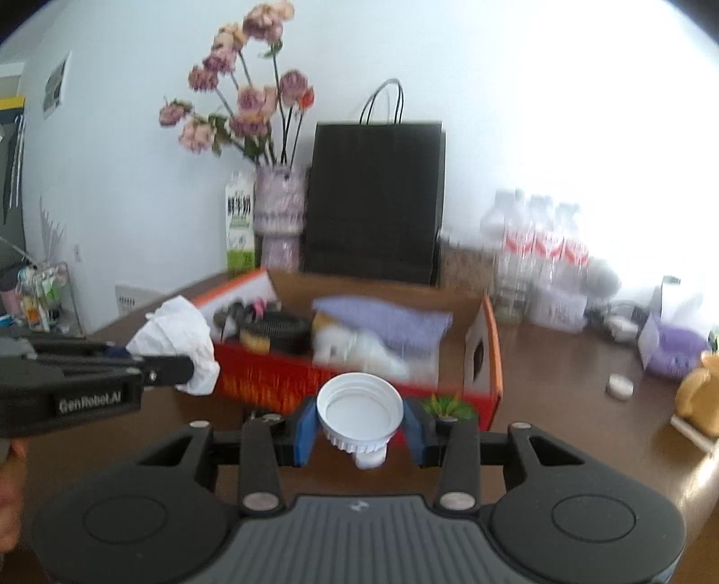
Operator: For point (x=211, y=251) and point (x=628, y=397), whose distance to the camera is larger?
Robot: point (x=211, y=251)
Operator: point (x=352, y=117) further than 40 centimeters from cam
Reply YES or NO.
Robot: YES.
Operator: Need the camera-distance difference: point (x=593, y=132) minus point (x=464, y=370). Answer in centimeters. A rough figure will do.
Robot: 9
